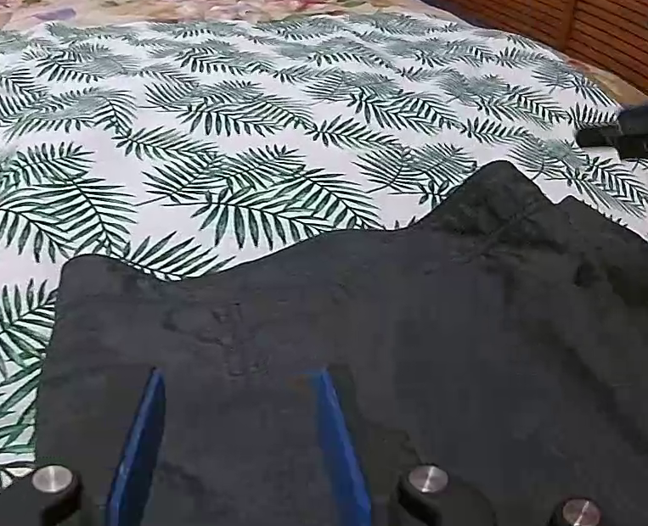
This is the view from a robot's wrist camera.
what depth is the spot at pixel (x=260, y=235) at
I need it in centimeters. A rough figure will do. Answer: 40 centimeters
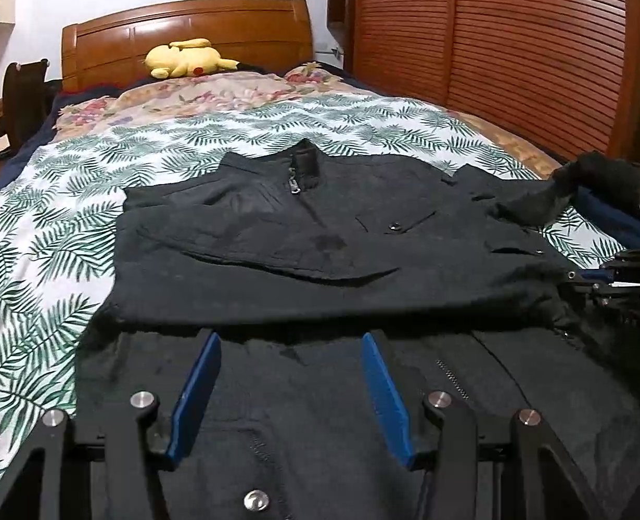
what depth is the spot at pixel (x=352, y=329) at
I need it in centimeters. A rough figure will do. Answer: 24 centimeters
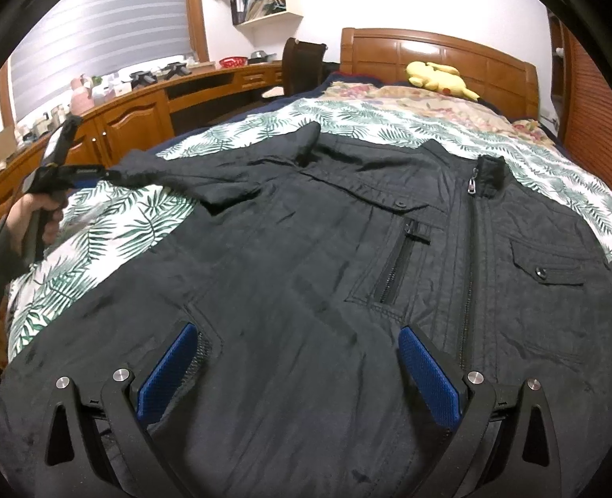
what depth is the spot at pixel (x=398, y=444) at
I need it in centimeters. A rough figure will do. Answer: 7 centimeters
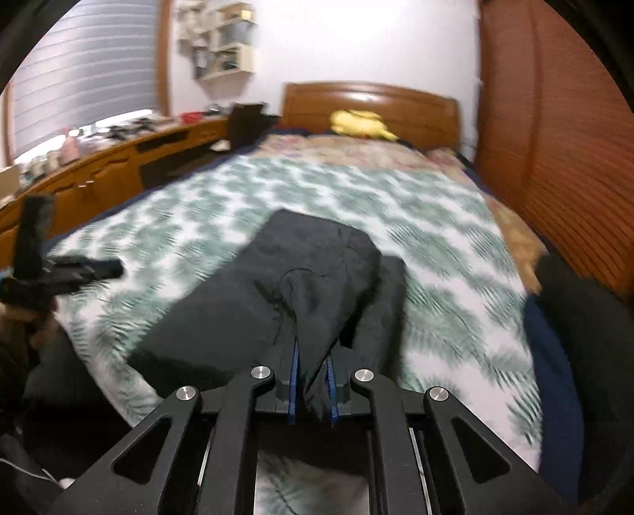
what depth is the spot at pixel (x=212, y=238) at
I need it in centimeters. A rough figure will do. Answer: 52 centimeters
